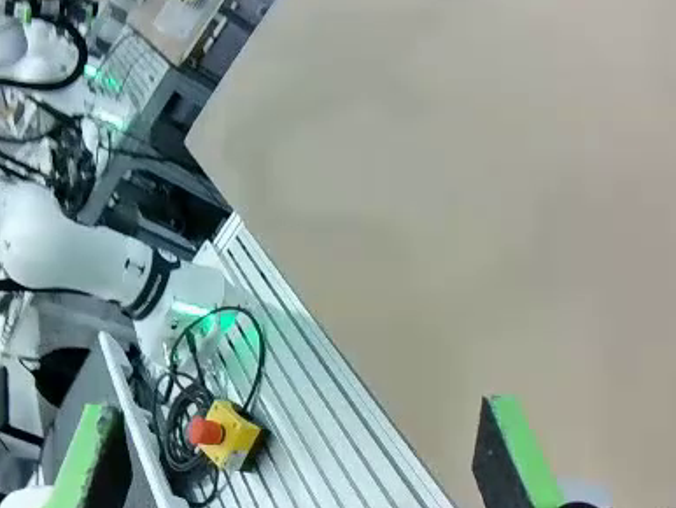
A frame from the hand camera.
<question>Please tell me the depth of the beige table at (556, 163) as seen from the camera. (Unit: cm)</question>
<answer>About 52.5 cm</answer>
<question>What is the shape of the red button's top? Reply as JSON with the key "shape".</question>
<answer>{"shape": "round"}</answer>
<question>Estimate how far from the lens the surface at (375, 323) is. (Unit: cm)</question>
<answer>About 60.7 cm</answer>
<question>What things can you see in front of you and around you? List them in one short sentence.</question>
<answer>I can see a large beige surface, a grooved metal surface, a white robot arm, black cables, a yellow box with a red button, and green-and-black gripper fingers.</answer>
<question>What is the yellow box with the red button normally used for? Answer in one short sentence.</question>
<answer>It is normally used to stop a machine quickly in an emergency.</answer>
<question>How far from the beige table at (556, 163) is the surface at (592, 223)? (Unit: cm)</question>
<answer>About 7.3 cm</answer>
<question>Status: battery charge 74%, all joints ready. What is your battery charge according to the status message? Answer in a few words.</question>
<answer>74%</answer>
